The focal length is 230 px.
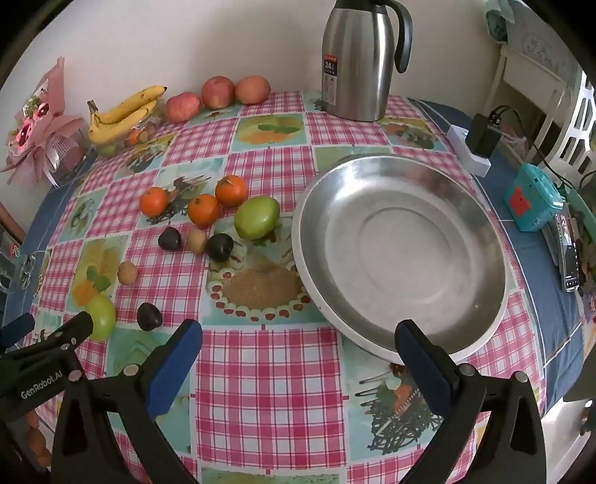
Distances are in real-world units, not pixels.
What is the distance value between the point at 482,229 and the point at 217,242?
294 mm

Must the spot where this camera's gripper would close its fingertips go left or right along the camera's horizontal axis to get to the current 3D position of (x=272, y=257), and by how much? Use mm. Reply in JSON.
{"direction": "left", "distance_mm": 25}

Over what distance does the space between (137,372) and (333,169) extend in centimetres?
23.9

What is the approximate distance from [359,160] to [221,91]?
35.0 cm

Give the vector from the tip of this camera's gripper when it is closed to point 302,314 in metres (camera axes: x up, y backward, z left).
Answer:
(-0.014, -0.063, -0.003)

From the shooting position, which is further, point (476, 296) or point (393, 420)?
point (476, 296)

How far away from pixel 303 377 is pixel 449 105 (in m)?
0.704

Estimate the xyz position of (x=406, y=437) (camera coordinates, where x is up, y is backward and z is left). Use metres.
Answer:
(-0.150, -0.128, -0.091)

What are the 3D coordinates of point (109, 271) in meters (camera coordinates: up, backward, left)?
(-0.020, -0.220, 0.242)

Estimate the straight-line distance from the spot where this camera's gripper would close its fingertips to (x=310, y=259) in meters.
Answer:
0.071

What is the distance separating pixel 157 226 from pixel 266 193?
146 mm

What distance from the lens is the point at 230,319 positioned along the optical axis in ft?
0.630

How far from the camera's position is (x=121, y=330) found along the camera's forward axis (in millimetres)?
184

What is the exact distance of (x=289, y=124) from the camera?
0.337m

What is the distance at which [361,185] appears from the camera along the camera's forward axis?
252 millimetres

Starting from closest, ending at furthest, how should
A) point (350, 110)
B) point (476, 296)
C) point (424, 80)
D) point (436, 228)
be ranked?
point (476, 296), point (436, 228), point (350, 110), point (424, 80)

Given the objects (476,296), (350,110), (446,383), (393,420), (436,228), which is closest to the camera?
(446,383)

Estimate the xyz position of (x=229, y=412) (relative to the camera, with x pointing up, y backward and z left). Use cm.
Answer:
(-12.8, -14.9, 5.5)

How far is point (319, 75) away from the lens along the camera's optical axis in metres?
0.397

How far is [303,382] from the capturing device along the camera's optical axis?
16.2 centimetres

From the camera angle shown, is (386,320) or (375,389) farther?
(386,320)

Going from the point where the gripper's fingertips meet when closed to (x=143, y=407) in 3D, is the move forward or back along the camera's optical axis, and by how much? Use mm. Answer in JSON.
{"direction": "back", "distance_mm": 84}

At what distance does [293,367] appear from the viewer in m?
0.170

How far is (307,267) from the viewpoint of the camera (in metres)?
0.177

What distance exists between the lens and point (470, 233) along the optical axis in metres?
0.215

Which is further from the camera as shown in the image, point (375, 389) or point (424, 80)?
point (424, 80)

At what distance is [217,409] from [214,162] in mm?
311
